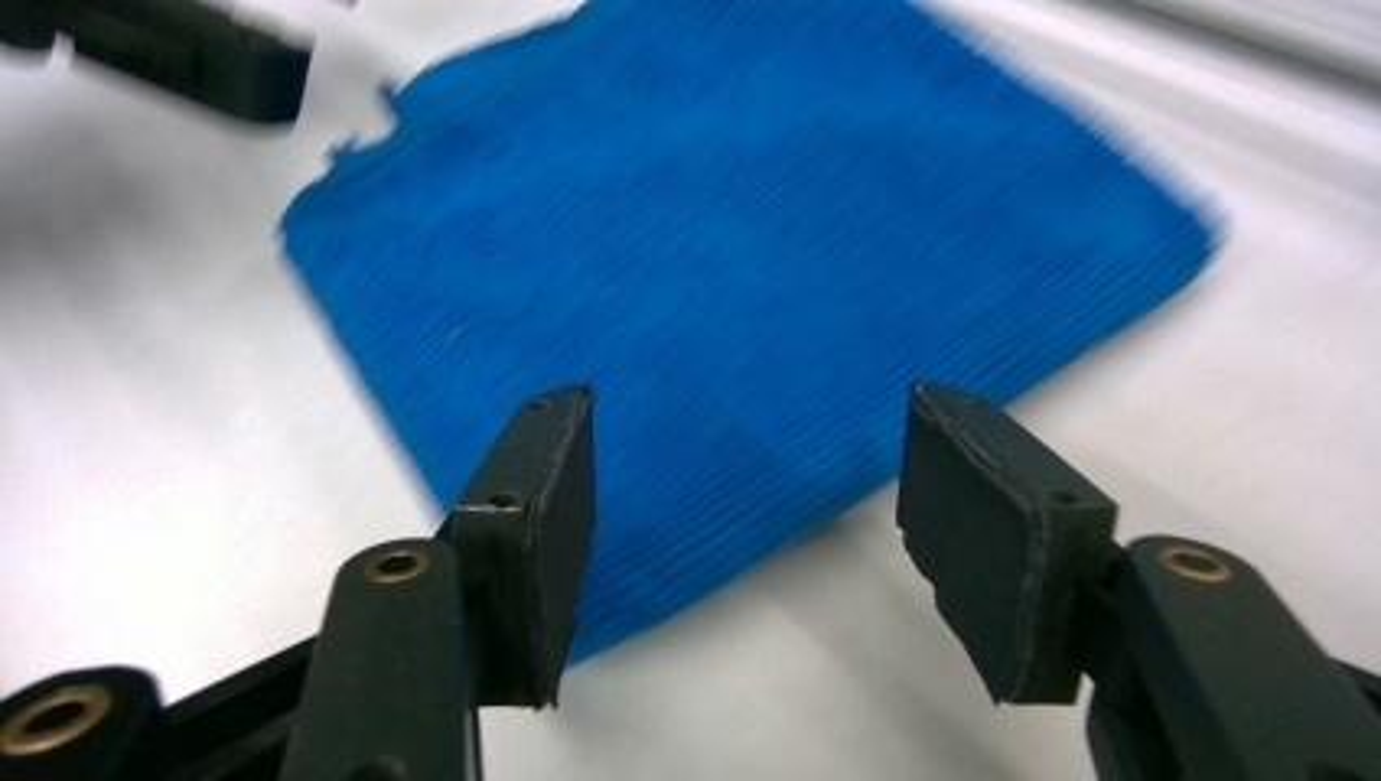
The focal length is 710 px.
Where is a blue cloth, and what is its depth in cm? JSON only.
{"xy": [734, 209], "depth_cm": 17.2}
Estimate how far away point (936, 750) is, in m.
0.11
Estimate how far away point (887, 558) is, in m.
0.13
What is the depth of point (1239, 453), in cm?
12.8
